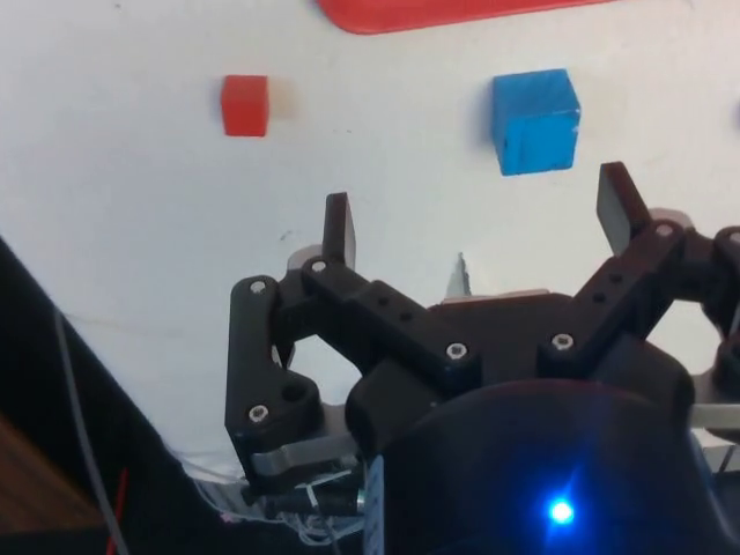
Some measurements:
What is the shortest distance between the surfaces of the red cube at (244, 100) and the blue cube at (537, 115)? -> roughly 15.1 centimetres
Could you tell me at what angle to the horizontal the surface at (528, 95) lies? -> roughly 89 deg
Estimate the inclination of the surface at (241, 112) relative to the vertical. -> roughly 89 deg
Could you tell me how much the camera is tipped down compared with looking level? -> roughly 42 deg
